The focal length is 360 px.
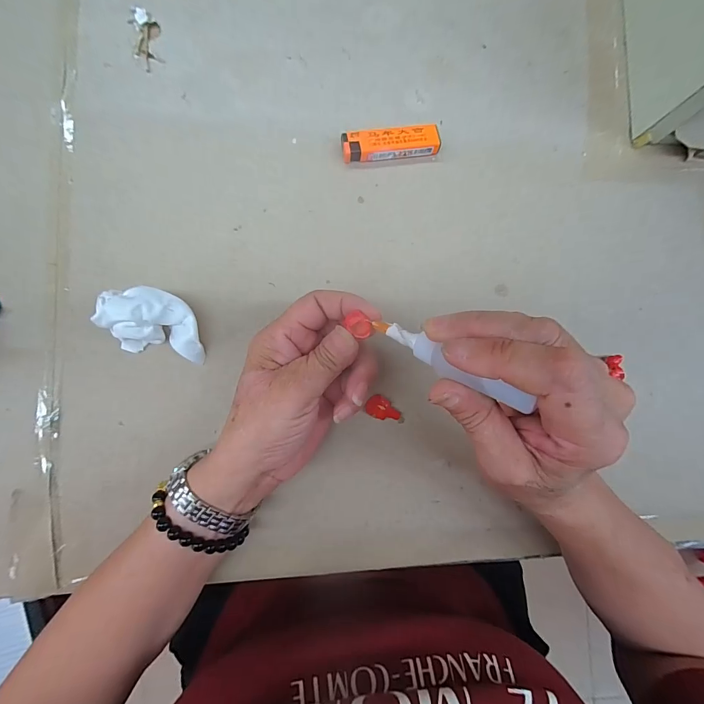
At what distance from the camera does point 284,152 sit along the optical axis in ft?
0.975

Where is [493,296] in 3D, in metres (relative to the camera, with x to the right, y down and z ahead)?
(0.116, -0.045, 0.294)

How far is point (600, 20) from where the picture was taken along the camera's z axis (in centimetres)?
32.7

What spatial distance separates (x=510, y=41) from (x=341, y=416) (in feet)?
1.195

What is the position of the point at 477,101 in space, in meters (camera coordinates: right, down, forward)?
(0.111, -0.222, 0.316)

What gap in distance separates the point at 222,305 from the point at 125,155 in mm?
146

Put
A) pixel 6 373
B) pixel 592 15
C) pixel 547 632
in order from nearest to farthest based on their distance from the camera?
pixel 6 373
pixel 592 15
pixel 547 632

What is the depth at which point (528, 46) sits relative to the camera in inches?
12.59

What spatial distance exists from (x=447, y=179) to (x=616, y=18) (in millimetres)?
230

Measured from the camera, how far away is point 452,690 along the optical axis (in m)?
0.187

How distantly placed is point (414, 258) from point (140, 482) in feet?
0.886

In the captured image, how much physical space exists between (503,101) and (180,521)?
0.416 metres

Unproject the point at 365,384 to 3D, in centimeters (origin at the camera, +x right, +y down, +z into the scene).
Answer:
(0.8, 2.0, 22.3)

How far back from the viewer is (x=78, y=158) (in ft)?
0.919

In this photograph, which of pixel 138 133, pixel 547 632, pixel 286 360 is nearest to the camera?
pixel 286 360

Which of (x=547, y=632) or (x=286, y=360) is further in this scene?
(x=547, y=632)

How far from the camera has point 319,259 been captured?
28.8 cm

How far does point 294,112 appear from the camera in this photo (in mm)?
301

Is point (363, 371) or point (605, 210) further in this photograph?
point (605, 210)

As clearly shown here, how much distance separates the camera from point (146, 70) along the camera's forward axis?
0.294 meters

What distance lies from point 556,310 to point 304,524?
26.6cm

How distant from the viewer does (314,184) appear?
0.295m

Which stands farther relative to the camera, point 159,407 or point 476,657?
point 159,407
